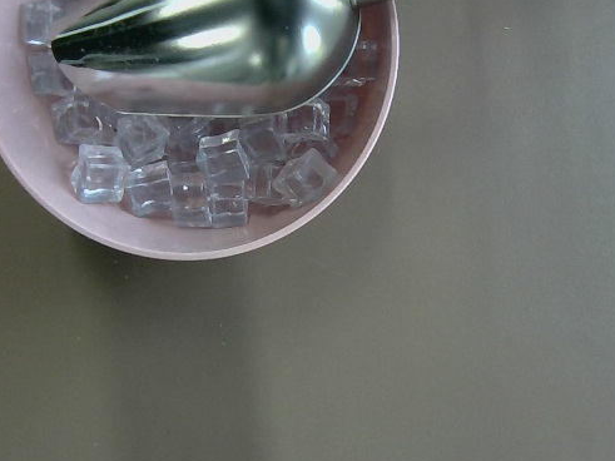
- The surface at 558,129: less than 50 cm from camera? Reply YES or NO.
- YES.
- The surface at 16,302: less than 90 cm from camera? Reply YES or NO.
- YES.
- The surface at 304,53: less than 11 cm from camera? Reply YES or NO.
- NO.
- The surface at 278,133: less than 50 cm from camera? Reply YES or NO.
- YES.
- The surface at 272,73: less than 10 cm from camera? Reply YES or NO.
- NO.
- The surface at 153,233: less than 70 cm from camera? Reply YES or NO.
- YES.
